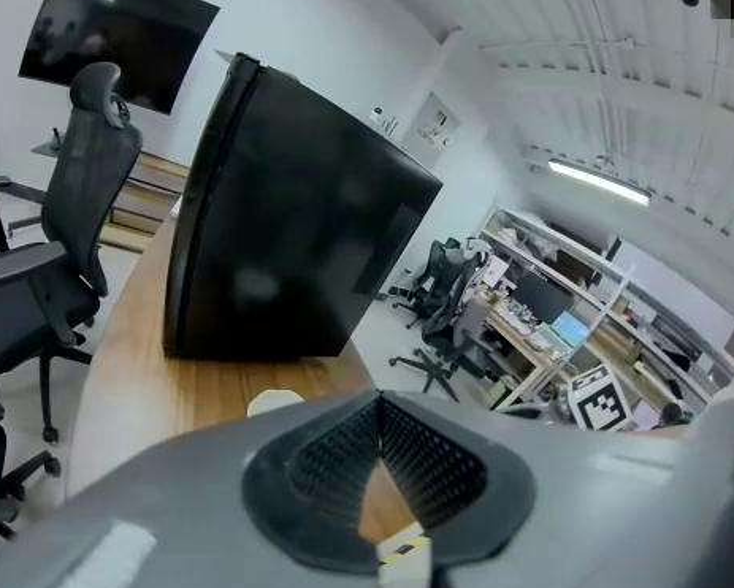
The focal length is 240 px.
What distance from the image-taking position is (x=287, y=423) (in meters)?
0.08

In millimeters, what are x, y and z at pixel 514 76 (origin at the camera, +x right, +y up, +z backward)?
(1430, 2091, -1553)

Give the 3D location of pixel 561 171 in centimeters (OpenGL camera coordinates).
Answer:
(219.1, 134.0, -202.1)

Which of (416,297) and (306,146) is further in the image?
(416,297)

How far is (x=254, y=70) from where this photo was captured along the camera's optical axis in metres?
0.19

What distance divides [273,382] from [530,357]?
6.419 ft

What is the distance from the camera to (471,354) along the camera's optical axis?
5.089ft

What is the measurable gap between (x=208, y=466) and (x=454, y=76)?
2715mm

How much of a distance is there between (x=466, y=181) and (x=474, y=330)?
187.6cm

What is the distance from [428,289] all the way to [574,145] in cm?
259.1

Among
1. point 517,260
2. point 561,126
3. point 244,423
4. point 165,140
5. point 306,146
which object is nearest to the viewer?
point 244,423

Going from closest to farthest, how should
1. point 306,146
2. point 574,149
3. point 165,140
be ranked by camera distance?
point 306,146, point 165,140, point 574,149

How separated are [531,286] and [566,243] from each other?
1.23 metres

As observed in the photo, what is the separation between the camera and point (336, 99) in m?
1.50

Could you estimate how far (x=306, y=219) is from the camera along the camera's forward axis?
0.34 meters

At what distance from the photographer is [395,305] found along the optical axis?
2.95 meters

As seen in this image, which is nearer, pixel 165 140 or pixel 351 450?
pixel 351 450

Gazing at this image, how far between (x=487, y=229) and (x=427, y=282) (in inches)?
58.56

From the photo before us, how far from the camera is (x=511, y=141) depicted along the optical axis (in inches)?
97.07

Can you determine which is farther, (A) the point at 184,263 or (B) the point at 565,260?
(B) the point at 565,260

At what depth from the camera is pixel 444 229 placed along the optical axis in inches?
110.11

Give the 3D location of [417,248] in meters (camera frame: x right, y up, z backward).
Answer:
(0.597, 0.540, -2.741)

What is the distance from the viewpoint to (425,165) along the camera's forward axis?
208.5 centimetres
